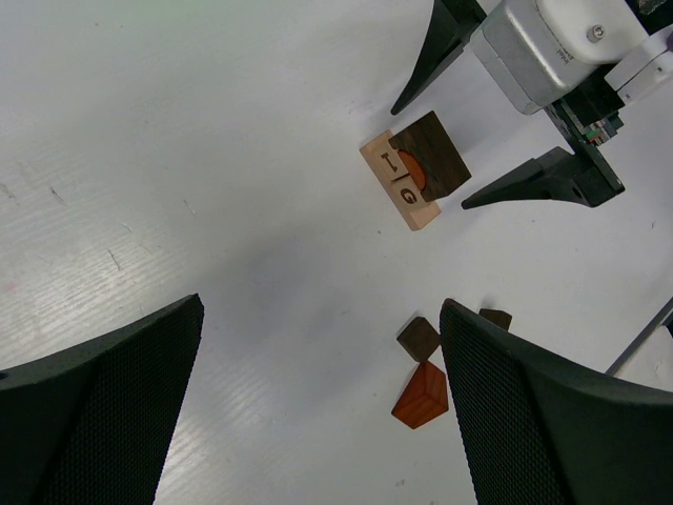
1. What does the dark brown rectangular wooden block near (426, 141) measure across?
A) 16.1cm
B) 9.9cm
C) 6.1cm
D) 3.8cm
D) 3.8cm
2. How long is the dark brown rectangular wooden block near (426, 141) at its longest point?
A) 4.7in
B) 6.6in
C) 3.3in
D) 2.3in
D) 2.3in
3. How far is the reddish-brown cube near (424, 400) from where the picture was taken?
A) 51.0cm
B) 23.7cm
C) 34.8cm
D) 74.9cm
C) 34.8cm
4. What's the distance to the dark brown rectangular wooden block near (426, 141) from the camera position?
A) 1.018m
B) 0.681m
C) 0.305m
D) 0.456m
C) 0.305m
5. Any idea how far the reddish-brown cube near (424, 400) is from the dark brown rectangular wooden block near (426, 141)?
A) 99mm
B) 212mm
B) 212mm
